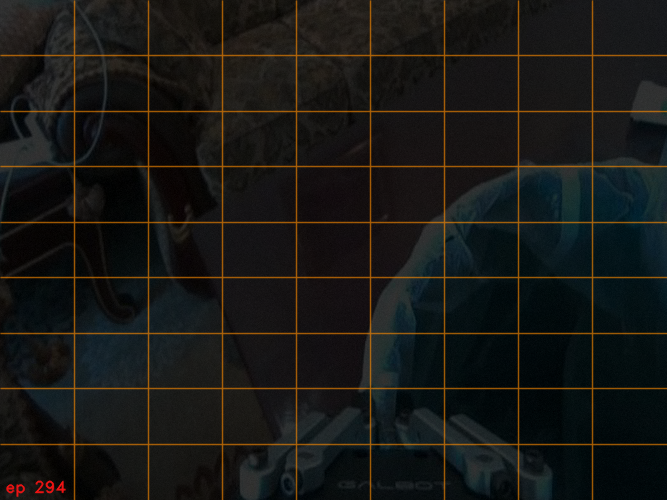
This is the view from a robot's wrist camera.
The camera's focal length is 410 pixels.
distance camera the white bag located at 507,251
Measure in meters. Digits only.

0.234

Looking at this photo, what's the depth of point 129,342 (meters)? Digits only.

1.529

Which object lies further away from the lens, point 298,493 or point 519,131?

point 519,131

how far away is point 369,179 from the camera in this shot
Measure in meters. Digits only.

0.938

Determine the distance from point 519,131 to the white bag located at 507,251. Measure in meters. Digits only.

0.794

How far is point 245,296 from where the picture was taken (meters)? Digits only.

0.797

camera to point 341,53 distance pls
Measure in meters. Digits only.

1.509

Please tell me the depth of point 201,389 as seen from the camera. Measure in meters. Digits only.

1.346

